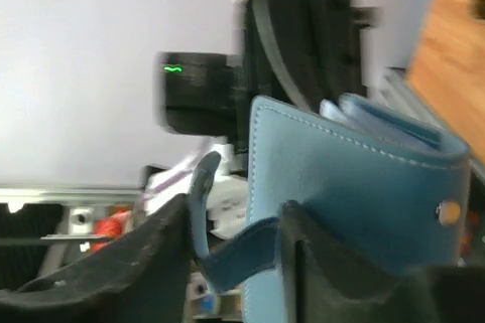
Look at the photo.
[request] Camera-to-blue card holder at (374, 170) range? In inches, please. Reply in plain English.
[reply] It's 4.3 in away.
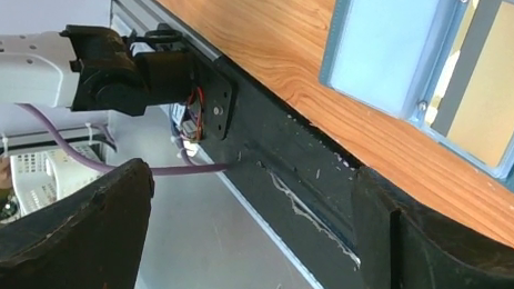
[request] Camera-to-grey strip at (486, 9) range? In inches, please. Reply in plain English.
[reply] It's 10.2 in away.
